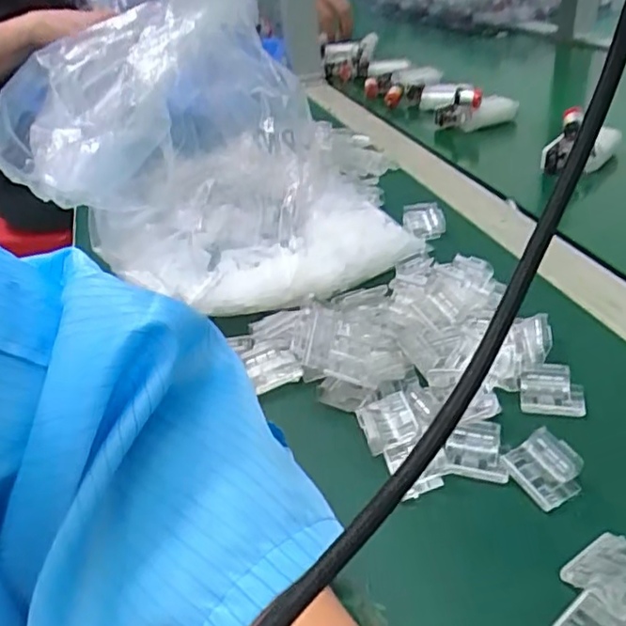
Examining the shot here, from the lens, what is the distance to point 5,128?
0.32 metres

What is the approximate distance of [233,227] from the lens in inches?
19.19

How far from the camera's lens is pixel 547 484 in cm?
26.3

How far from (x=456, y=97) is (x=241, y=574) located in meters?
0.59

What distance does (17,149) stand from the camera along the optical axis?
0.32 metres

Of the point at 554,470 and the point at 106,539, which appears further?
the point at 554,470

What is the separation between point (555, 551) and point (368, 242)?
9.00 inches

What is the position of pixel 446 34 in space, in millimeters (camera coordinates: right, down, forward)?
(256, -536, 1213)

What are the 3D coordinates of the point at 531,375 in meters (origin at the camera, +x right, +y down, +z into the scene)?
(0.109, 0.031, 0.315)

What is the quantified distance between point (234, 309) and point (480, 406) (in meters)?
0.16

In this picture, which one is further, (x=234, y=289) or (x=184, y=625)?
(x=234, y=289)

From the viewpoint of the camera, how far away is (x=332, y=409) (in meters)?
0.32

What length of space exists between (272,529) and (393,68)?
2.583ft

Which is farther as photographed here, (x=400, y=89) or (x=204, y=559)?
(x=400, y=89)

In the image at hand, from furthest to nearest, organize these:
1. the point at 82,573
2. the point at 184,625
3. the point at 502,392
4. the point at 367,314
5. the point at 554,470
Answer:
1. the point at 367,314
2. the point at 502,392
3. the point at 554,470
4. the point at 82,573
5. the point at 184,625

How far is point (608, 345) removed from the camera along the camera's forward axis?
0.34 metres

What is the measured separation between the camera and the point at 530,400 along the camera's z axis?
30.7 centimetres

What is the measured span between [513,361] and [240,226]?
0.25m

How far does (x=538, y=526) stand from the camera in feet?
0.82

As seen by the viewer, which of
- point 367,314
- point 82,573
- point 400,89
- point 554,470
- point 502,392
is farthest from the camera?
point 400,89

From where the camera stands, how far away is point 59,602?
0.18 meters

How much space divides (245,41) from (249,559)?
1.196 feet

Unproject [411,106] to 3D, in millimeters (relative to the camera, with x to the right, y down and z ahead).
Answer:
(119, -251, 766)
